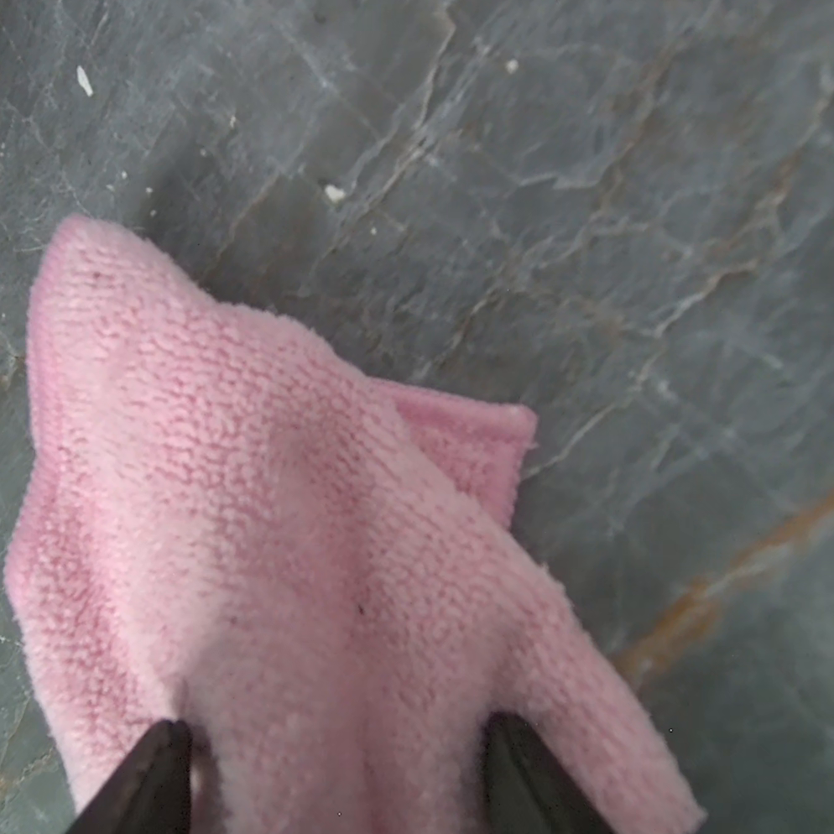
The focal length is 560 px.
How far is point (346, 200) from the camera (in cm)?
11.3
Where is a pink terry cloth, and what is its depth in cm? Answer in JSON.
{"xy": [273, 575], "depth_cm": 9.4}
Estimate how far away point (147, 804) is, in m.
0.07
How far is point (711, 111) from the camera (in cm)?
8.4
